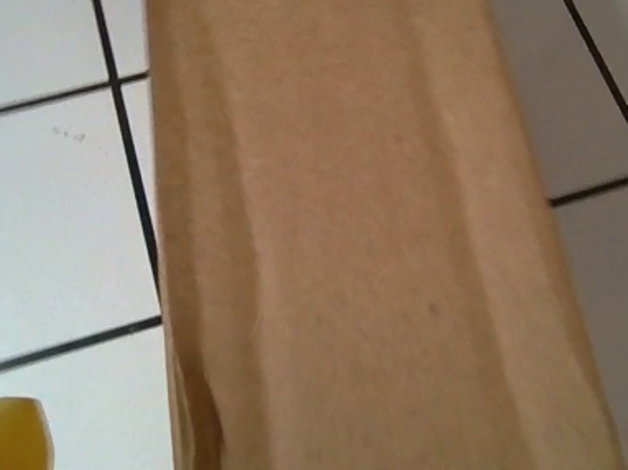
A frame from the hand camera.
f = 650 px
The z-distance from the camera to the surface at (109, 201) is 24.7cm.
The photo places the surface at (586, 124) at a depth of 26.3cm.
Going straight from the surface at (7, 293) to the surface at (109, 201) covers 4.8cm.
